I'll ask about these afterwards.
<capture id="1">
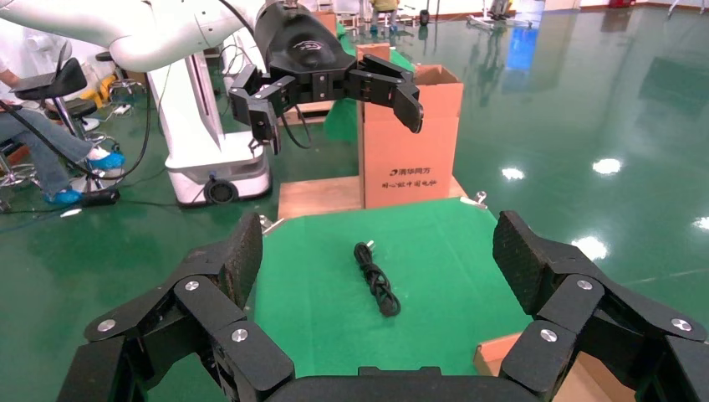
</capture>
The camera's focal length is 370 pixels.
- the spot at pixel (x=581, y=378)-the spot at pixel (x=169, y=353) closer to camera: spot at pixel (x=169, y=353)
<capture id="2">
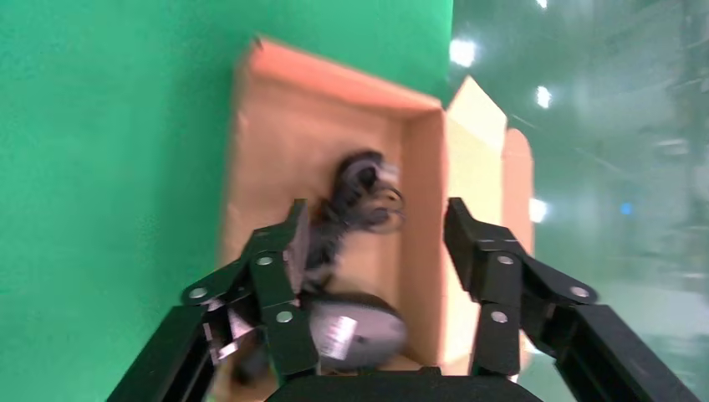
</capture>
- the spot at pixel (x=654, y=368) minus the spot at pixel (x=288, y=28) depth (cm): -22.6
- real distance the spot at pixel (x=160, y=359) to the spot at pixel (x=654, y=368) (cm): 10.5
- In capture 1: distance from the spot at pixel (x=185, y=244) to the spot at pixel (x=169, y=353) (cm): 189.9
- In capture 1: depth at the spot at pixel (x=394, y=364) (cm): 58.7
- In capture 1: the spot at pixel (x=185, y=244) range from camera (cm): 180.6
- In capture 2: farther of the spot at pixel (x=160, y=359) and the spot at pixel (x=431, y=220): spot at pixel (x=431, y=220)
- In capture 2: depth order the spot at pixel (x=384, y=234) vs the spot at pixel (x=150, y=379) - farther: spot at pixel (x=384, y=234)
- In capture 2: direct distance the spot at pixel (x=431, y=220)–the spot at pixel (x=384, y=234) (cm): 4.6
